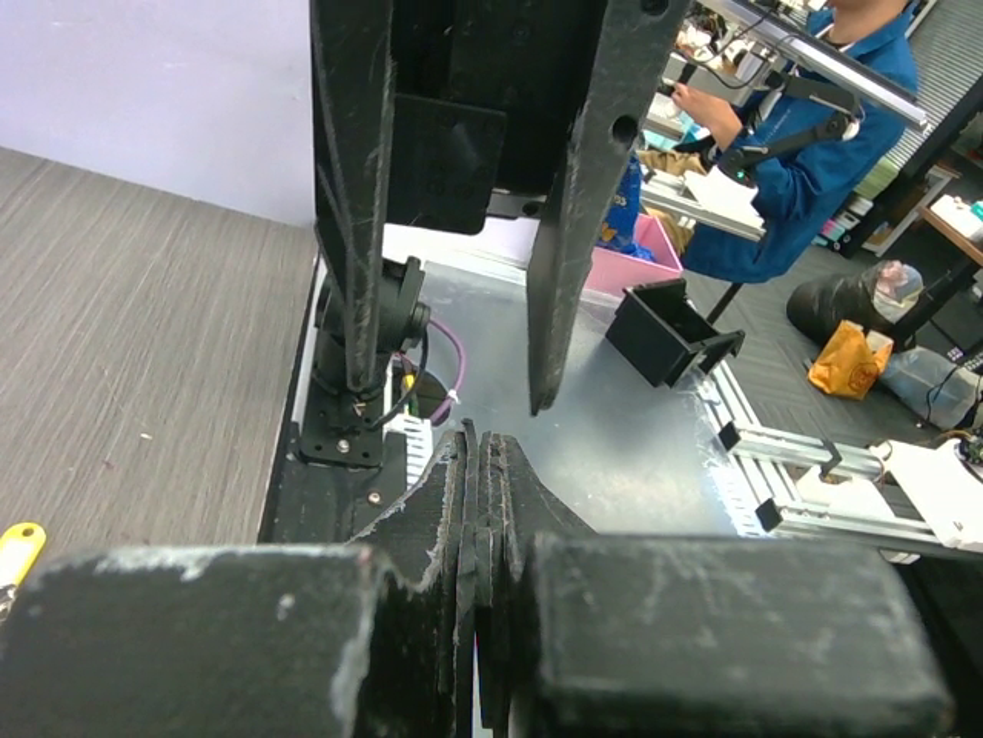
[request] How far forward of the tool tip is the yellow tag at x=22, y=545, along the tool axis? Give it in inches. A rough figure will do.
[reply] 3 in along the approach axis.
[request] Align with the yellow tag at x=22, y=545: left or right?
[reply] Confirmed: left.
